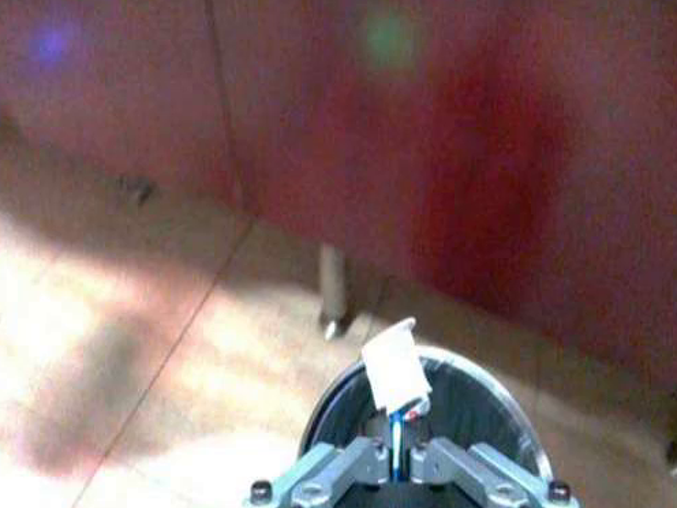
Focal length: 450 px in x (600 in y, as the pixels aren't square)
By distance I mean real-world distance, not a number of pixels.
| est. distance the point at (272, 23) to the point at (67, 3) | 309 millimeters. |
| the point at (272, 23) camera distance | 509 millimeters. |
| depth excess of the point at (67, 3) over the point at (483, 93) | 176 millimeters. |
| camera-nearest of the point at (560, 301) and the point at (232, 489) | The point at (560, 301). |
| the point at (511, 358) depth (from camera) | 772 millimeters. |
| the point at (27, 396) z distance from camera | 739 millimeters. |
